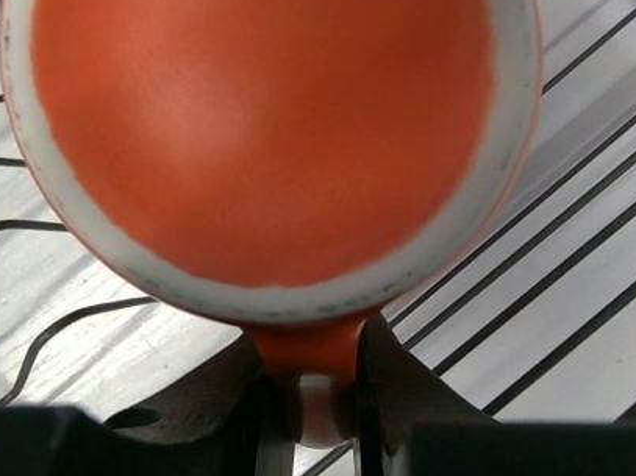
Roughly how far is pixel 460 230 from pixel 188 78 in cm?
3.8

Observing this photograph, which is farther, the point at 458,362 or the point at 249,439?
the point at 458,362

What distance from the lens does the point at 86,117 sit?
0.07 metres

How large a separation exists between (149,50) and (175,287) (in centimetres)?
2.9

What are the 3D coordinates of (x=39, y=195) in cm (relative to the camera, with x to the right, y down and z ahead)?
(-10.9, -1.7, 24.5)

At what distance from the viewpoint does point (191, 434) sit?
0.218ft

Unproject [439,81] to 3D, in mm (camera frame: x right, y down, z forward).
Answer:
(15, -19, 74)

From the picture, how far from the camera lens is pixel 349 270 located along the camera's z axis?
0.08 meters

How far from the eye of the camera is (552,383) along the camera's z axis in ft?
0.81

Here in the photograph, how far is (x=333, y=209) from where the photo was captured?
75 mm

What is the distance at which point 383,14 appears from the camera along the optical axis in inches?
2.85

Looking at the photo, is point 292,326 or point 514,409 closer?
point 292,326

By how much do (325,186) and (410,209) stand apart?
0.035 ft

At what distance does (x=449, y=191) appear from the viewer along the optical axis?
75 millimetres

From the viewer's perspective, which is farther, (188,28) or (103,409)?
(103,409)

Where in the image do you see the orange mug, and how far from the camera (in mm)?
(263,72), 74 mm

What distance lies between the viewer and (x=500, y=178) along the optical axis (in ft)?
0.25

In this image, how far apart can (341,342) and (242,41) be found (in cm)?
4.8
